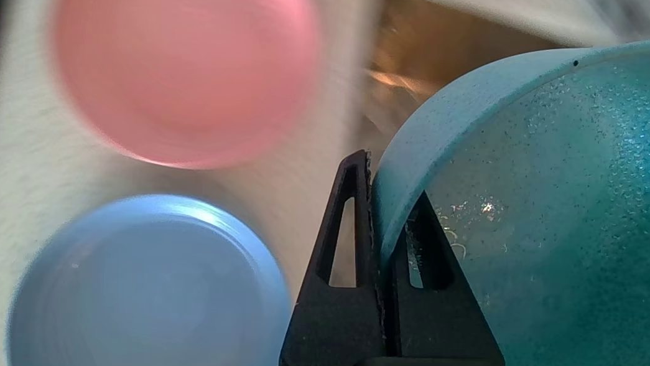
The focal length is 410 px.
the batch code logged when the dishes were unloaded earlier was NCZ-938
**what is distance between the pink plate at pixel <181, 60> and the blue plate at pixel <145, 290>
Reply in plain English.**
Straight line: 197 millimetres.

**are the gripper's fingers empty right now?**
no, they're pinching the rim of a teal speckled dish.

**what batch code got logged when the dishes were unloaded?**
the batch code logged was NCZ-938.

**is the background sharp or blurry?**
blurry, like motion blur

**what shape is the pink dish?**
round

